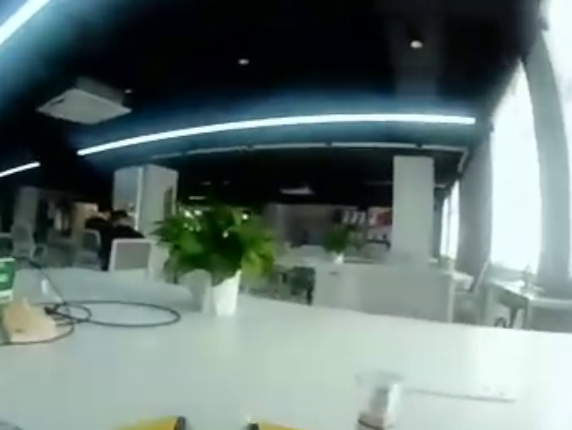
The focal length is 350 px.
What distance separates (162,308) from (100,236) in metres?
2.63

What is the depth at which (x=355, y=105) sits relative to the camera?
363.0cm

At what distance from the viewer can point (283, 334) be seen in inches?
32.61

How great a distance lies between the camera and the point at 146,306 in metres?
0.98

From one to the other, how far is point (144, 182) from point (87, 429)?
5137 millimetres

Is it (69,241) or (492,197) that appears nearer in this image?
(492,197)

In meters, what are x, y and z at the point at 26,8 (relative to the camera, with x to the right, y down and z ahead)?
(-1.725, -1.576, 1.638)

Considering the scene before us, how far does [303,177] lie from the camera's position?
17.064 feet

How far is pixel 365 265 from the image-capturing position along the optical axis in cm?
127.9

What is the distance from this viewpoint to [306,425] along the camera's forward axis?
1.234ft

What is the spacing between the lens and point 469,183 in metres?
4.32

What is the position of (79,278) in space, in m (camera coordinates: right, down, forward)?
(-0.915, 0.270, 1.332)

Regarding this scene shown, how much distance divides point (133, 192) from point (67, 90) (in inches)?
86.69

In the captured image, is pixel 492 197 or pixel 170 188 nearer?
pixel 492 197

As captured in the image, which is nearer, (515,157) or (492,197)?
(515,157)

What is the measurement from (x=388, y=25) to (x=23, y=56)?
3.24 m

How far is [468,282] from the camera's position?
2623 mm

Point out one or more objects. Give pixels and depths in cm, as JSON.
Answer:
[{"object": "potted plant", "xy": [218, 254], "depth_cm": 89.5}]
